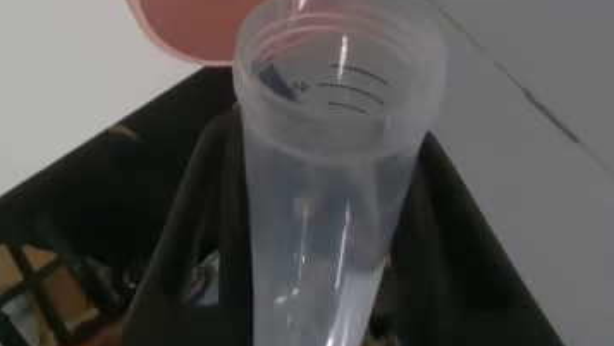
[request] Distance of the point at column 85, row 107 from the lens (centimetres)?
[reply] 31.9
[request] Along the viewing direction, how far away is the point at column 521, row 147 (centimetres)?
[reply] 41.7
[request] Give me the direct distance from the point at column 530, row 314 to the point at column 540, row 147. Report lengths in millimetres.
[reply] 350
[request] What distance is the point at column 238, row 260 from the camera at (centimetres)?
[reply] 8.8
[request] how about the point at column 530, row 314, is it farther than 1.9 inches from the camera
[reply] yes
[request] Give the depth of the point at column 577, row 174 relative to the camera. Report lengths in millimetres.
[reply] 388
